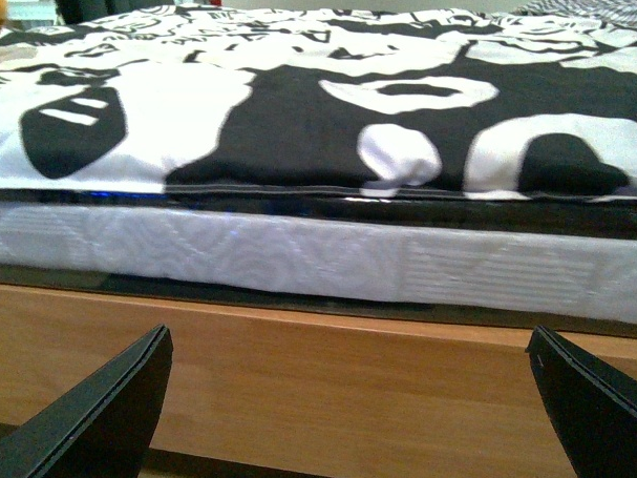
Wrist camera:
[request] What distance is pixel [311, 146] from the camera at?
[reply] It's about 23.8 centimeters away.
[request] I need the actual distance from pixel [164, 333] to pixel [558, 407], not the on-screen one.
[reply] About 8.8 centimeters.
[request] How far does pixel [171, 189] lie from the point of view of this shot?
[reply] Approximately 24.0 centimeters.
